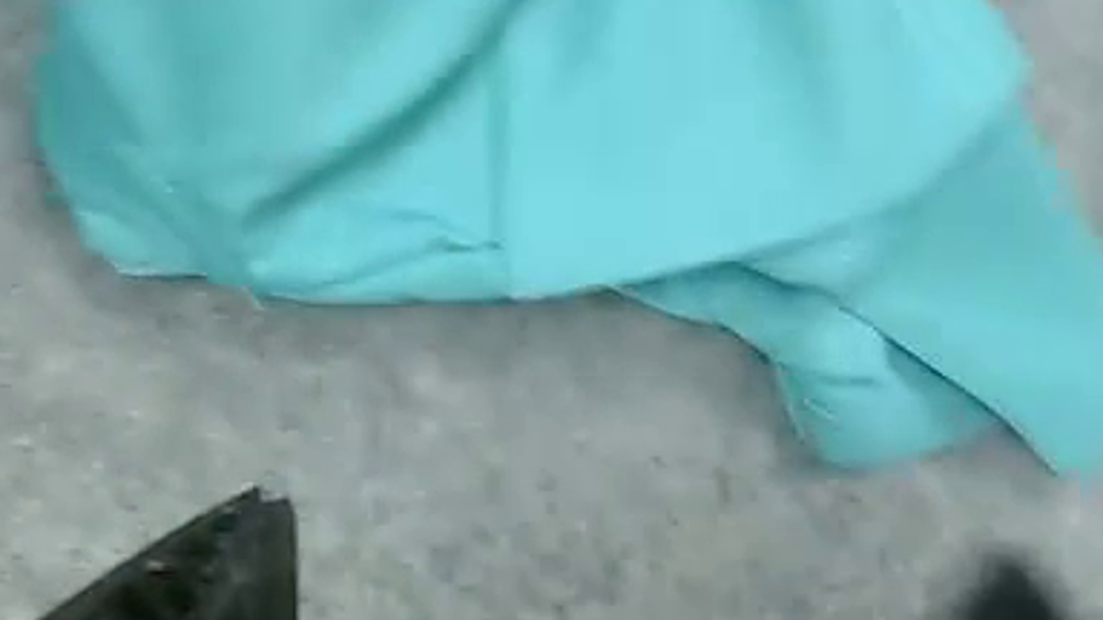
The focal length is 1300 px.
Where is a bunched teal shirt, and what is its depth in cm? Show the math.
Pixel: (532, 4)
Opposite edges: (38, 81), (1024, 81)
Apparent size = 1024 − 38 = 986 px
True size ≈ 17.4 cm
Depth = focal length × true size / apparent size = 1300 × 17.4 / 986 = 22.9 cm
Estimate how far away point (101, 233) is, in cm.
21.6
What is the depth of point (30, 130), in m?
0.212
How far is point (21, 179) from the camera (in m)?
0.213
